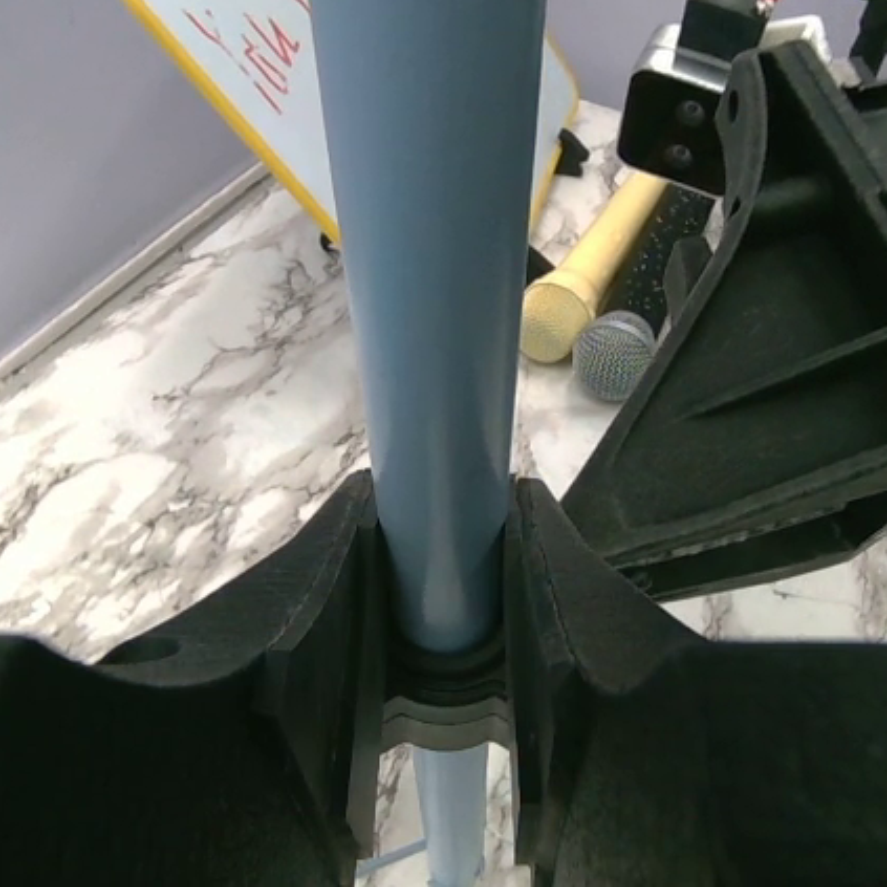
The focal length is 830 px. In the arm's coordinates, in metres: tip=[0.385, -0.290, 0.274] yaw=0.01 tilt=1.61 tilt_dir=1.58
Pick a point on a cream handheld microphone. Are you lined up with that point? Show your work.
Cream handheld microphone: pixel (596, 282)
Where the gripper would land if it went straight down: (453, 856)
Error right in the image ~ 0.082 m
Error up in the image ~ 0.318 m
Image right, in the arm's axes = (cos(yaw), sin(yaw)) = (cos(0.01), sin(0.01)) = (1.000, 0.010)
Image up, in the arm's axes = (-sin(yaw), cos(yaw)) = (-0.010, 1.000)
Move = error right * image right + error up * image up = 0.082 * (1.000, 0.010) + 0.318 * (-0.010, 1.000) = (0.079, 0.319) m
Goal = tip + move = (0.385, -0.290) + (0.079, 0.319) = (0.464, 0.029) m
Length of the move = sqrt(0.079**2 + 0.319**2) = 0.329 m
Lined up (within 0.02 m)? 0.329 >= 0.02, so no
